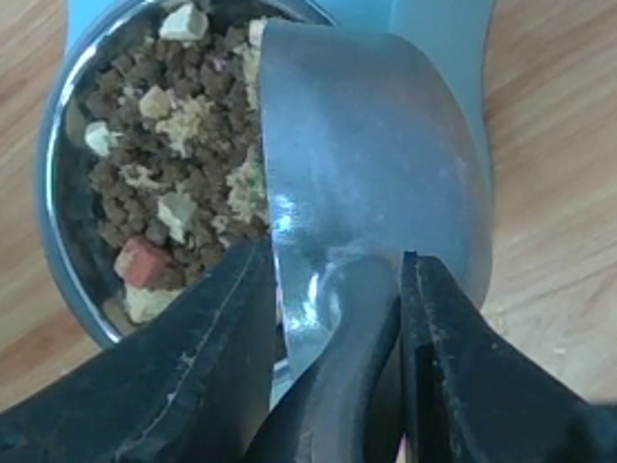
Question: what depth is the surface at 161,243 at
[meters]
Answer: about 0.319 m

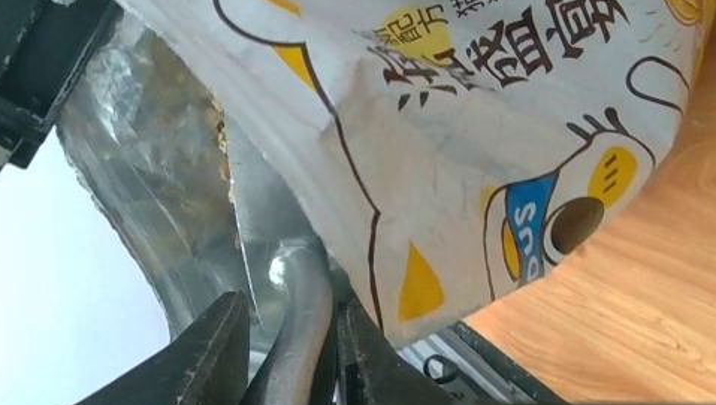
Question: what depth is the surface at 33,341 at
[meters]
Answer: about 0.734 m

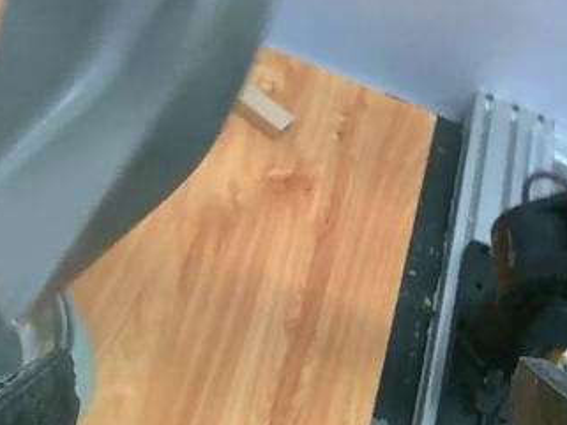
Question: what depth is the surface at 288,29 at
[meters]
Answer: about 0.815 m

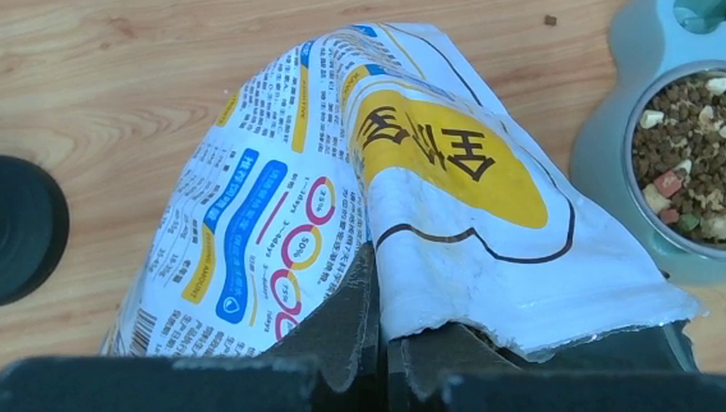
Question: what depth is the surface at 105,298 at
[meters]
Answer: about 0.402 m

